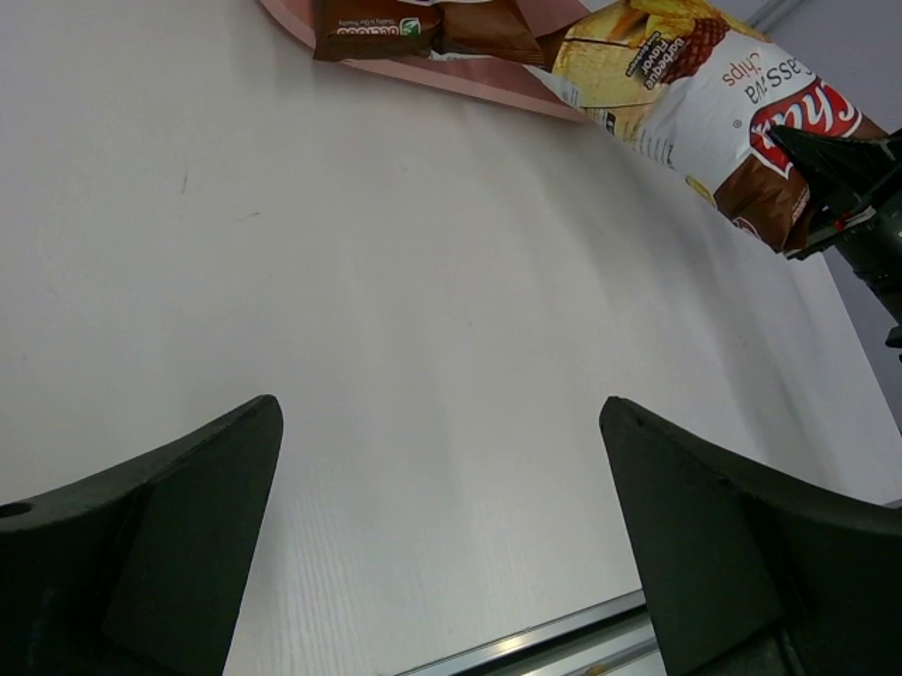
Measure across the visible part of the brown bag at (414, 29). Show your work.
Physical size: about 15.6 cm
Endpoints: (316, 28), (530, 32)
Apparent size = sqrt((530 - 316)^2 + (32 - 28)^2) = 214 px
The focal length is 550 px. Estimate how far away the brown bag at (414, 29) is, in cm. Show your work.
Distance from the camera = focal length * physical size / apparent size = 550 * 15.6 / 214 = 40.1 cm
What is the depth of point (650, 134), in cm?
42.4
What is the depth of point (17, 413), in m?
0.271
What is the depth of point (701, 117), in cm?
39.8
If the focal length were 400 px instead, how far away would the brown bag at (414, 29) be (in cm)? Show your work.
Distance from the camera = focal length * physical size / apparent size = 400 * 15.6 / 214 = 29.2 cm
